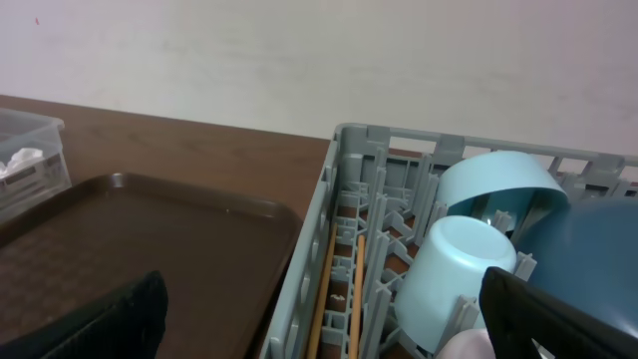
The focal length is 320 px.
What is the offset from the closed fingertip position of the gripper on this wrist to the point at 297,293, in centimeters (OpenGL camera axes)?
(-1.1, -3.3, -9.5)

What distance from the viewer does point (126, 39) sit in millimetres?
621

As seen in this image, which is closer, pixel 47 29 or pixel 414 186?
pixel 414 186

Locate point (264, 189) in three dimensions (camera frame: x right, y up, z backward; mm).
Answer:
(-73, -17, -462)

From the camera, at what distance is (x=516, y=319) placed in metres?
0.079

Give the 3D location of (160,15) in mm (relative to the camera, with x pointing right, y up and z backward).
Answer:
(-284, 297, -587)

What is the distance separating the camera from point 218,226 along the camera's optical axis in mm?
379

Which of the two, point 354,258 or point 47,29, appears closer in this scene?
point 354,258

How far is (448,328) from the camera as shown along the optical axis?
8.47 inches

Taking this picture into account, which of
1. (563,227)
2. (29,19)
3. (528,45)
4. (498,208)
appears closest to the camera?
(563,227)

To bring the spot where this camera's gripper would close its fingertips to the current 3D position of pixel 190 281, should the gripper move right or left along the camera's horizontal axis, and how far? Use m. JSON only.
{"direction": "left", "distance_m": 0.119}

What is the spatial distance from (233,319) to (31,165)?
0.949 feet

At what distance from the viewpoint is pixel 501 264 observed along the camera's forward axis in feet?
0.673

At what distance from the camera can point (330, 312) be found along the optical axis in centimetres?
27.0

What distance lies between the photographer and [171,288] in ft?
0.977

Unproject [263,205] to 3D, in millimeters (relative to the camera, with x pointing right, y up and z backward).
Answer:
(-66, -35, -408)

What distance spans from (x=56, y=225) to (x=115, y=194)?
7.4 centimetres

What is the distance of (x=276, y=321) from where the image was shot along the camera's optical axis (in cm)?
16.3

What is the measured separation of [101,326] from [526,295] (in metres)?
0.096

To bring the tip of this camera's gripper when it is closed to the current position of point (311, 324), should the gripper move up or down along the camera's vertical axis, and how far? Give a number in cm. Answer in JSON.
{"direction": "down", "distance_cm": 8.2}

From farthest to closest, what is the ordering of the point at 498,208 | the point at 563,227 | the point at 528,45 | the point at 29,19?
the point at 29,19, the point at 528,45, the point at 498,208, the point at 563,227

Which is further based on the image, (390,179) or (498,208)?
(390,179)

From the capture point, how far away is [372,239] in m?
0.312

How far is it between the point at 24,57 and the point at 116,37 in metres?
0.241

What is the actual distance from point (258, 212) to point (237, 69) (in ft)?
1.069

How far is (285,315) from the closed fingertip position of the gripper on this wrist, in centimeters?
8.2

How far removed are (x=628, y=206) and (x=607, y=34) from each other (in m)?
0.364
